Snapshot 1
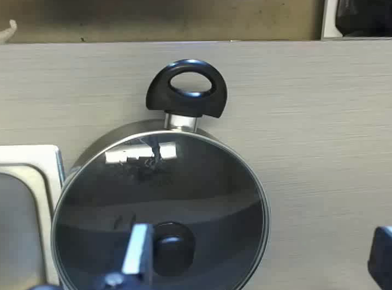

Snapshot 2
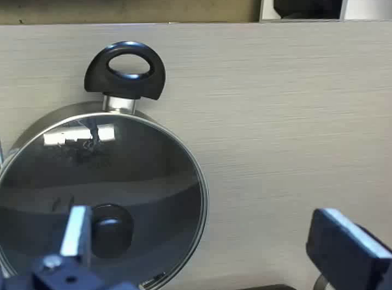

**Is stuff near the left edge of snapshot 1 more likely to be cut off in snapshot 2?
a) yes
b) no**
a

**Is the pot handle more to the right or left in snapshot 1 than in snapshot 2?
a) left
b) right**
b

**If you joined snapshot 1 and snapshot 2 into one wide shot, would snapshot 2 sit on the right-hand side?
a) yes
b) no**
a

